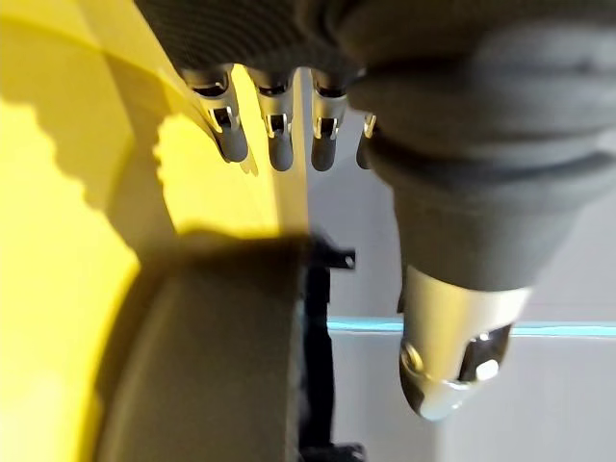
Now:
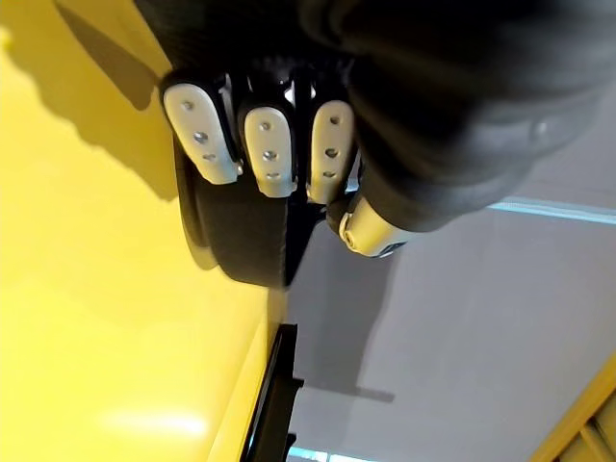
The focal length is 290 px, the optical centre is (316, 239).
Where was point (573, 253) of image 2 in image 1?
out of view
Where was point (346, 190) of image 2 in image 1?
moved
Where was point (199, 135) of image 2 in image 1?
moved
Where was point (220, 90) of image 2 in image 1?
moved
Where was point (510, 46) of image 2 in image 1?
on the gripper
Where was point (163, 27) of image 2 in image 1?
on the gripper
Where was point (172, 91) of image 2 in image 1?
moved
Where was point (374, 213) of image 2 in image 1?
moved
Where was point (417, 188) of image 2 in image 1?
on the gripper
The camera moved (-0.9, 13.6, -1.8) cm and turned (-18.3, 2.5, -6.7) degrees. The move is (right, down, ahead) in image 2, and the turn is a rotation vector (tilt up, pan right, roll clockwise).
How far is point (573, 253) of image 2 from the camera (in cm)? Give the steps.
In image 1: out of view, so can't triangulate
Estimated depth: about 74.1 cm
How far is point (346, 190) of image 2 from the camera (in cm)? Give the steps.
In image 1: it moved, so can't triangulate
Estimated depth: about 10.9 cm
